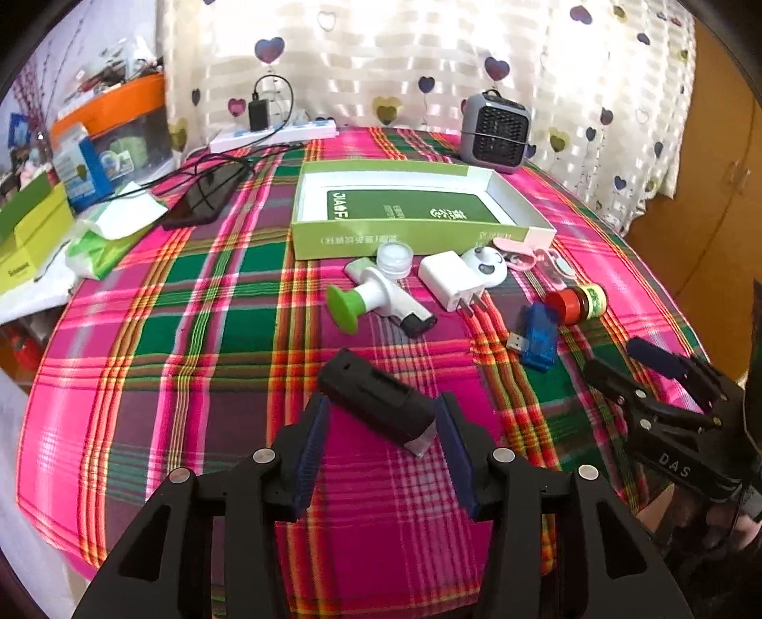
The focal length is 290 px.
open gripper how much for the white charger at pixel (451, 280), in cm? 4.4 cm
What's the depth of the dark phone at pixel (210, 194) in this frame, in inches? 11.4 in
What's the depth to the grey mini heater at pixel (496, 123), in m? 0.353 m
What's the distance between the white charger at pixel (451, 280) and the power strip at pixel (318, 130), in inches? 18.0 in
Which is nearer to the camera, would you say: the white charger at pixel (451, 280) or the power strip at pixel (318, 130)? the white charger
